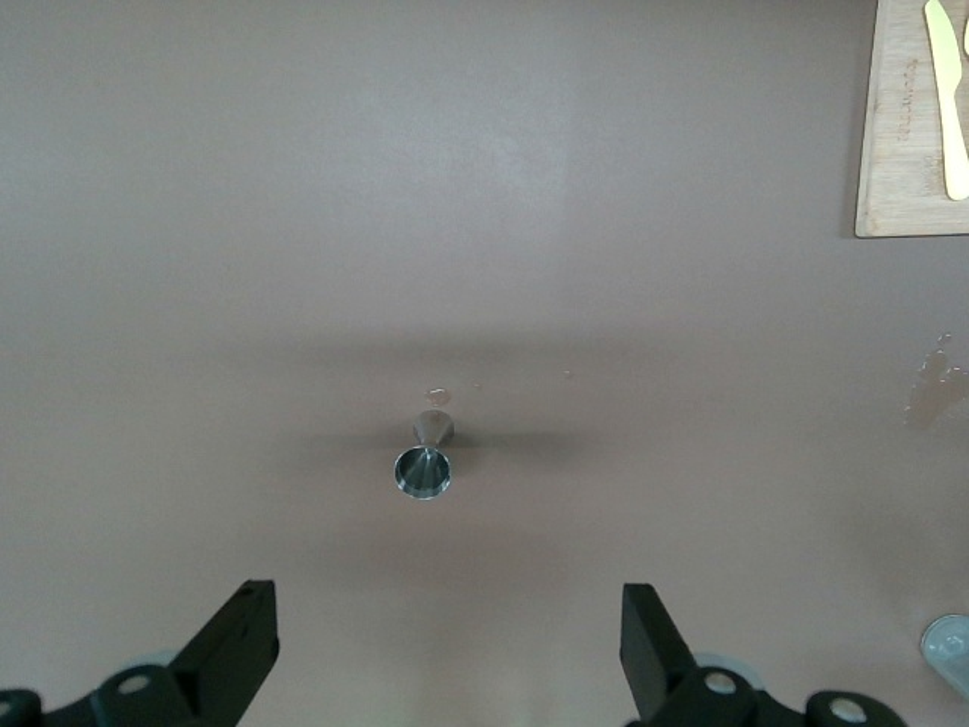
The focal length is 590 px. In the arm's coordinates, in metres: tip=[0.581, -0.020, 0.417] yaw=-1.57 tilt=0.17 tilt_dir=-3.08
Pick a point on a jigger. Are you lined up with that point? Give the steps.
Jigger: pixel (423, 462)
Going straight down, the gripper lands at: (474, 321)
Error right in the image ≈ -0.045 m
Error up in the image ≈ -0.103 m
Image right, in the arm's axes = (cos(yaw), sin(yaw)) = (cos(-1.57), sin(-1.57)) = (0.001, -1.000)
Image up, in the arm's axes = (-sin(yaw), cos(yaw)) = (1.000, 0.001)
Move = error right × image right + error up × image up = -0.045 × (0.001, -1.000) + (-0.103) × (1.000, 0.001) = (-0.103, 0.045) m
Target = tip + move = (0.581, -0.020) + (-0.103, 0.045) = (0.478, 0.025) m
Distance to move = √((-0.103)² + 0.045²) = 0.112 m
Lined up (within 0.02 m)? 0.112 ≥ 0.02, so no
